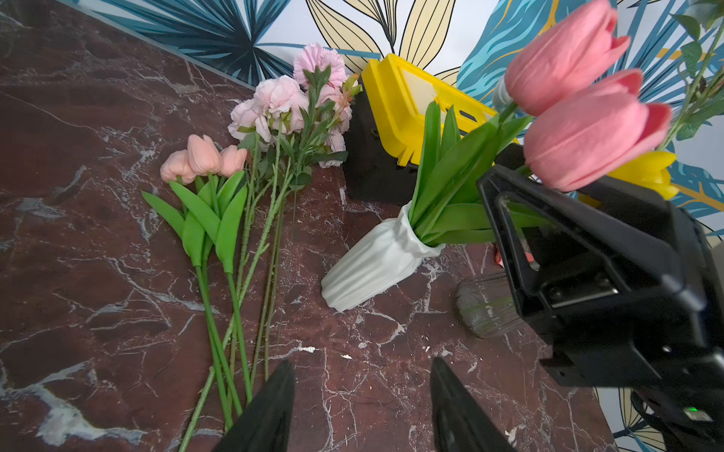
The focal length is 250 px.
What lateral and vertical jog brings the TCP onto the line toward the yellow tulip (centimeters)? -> right by 16.1; up by 4.9
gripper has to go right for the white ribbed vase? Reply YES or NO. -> YES.
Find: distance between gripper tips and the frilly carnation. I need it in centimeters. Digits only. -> 38.3
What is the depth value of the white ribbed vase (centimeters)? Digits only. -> 24.8
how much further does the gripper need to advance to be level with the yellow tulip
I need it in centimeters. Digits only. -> 7.8
